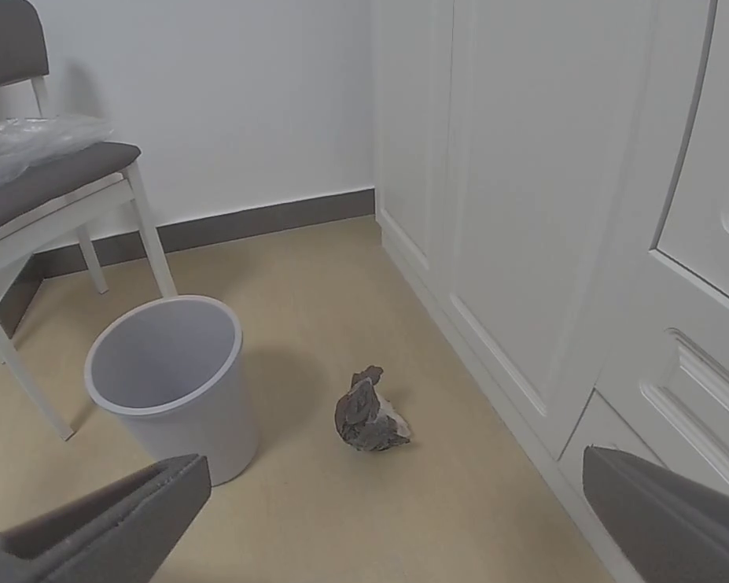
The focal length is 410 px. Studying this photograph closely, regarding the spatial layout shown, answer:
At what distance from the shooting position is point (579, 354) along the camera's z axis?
1.429 feet

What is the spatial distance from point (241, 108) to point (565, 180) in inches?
36.56

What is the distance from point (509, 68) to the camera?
0.43m

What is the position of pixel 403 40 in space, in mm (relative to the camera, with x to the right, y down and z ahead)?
(70, -479, 687)

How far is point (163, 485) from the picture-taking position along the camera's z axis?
0.08m

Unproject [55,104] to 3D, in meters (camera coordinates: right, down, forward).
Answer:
(-0.828, -0.473, 0.853)

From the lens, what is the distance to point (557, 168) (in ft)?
1.32

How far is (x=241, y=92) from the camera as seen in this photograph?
1003 millimetres

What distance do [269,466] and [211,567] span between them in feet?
0.60

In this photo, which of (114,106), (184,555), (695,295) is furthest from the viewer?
(114,106)

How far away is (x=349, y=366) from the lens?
0.82 meters

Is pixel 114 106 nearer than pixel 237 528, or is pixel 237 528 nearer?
pixel 237 528

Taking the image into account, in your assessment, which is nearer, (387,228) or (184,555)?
(184,555)

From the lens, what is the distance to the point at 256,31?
36.30 inches

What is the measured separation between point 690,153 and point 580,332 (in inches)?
9.34

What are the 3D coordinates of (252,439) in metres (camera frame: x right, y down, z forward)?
(-0.183, 0.240, 0.632)

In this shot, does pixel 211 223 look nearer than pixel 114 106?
No

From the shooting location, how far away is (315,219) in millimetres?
1291

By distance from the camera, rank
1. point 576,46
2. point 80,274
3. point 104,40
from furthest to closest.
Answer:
point 80,274, point 104,40, point 576,46

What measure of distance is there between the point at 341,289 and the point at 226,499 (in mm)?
571

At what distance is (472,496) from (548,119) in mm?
544

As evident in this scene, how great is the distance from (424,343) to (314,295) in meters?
0.31

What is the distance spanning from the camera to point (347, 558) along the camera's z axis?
520 mm
